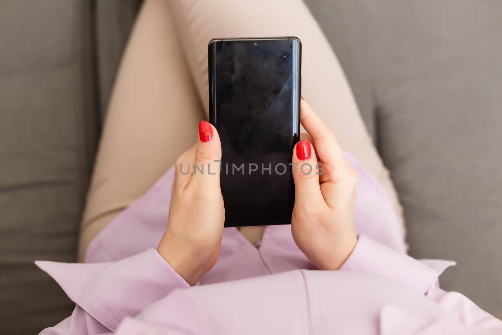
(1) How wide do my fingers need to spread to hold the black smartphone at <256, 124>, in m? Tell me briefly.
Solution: The breadth of the black smartphone at <256, 124> is about 0.069 m.
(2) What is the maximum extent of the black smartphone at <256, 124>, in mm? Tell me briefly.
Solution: Along its longest axis, the black smartphone at <256, 124> measures 152 mm.
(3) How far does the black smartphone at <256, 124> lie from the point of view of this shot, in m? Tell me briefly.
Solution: The black smartphone at <256, 124> is at a depth of 0.335 m.
